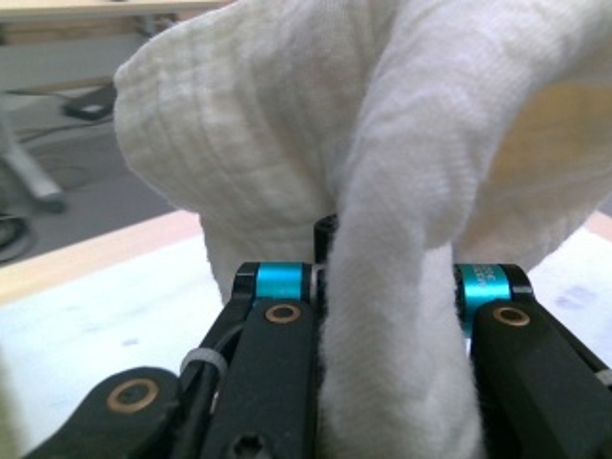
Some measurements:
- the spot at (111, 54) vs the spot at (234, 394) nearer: the spot at (234, 394)
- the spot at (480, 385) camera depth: 2.7 inches
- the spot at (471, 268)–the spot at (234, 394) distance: 2.2 inches
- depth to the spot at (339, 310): 2.5 inches
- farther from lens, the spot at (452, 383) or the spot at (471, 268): the spot at (471, 268)
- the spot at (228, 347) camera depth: 2.9 inches
